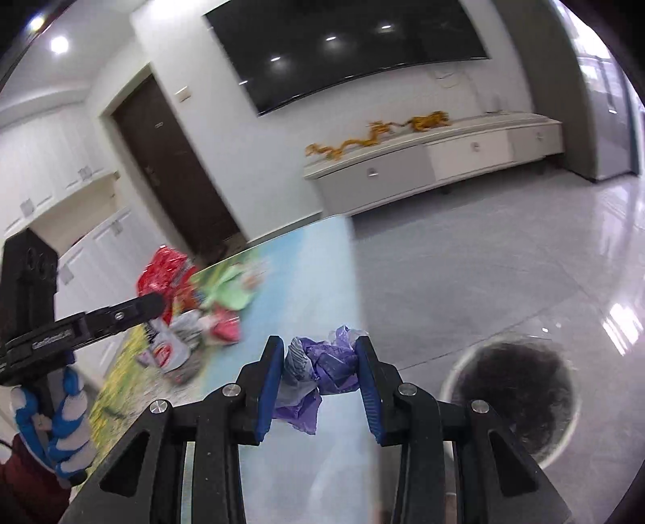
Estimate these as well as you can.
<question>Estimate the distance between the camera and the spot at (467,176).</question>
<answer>1138 mm</answer>
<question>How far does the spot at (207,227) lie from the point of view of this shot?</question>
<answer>2318 mm</answer>
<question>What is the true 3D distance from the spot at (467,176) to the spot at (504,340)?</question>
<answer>1211 mm</answer>
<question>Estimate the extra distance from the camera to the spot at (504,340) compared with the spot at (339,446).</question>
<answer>156 mm</answer>
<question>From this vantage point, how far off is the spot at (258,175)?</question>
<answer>1454 mm</answer>
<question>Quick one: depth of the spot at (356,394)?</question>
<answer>185 mm</answer>
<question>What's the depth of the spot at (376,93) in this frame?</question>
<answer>1113 mm</answer>
